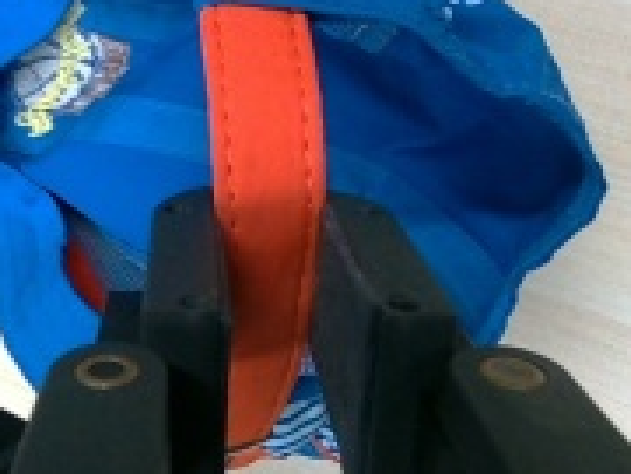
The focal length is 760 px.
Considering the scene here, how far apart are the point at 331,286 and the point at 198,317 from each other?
0.079ft

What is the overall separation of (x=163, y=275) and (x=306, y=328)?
0.121 feet

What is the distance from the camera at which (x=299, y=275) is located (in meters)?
0.112

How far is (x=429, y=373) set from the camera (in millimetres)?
80

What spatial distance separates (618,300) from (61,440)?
192 millimetres

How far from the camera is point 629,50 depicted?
21.3cm

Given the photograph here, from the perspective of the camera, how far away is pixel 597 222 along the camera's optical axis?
22.2 cm

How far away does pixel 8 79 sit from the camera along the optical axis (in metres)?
0.235

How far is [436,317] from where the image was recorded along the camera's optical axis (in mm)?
78

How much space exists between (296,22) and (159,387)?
0.212 feet

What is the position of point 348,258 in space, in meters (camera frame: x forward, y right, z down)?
(0.089, 0.003, 0.002)

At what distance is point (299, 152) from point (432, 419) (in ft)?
0.140

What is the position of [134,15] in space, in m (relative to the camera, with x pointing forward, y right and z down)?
(0.224, -0.055, -0.067)

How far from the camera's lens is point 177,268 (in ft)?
0.279

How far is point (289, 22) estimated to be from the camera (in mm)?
113

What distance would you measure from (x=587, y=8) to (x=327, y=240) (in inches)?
5.87

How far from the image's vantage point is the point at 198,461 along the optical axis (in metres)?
0.079

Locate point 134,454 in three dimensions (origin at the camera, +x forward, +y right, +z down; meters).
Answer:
(0.060, -0.015, 0.017)
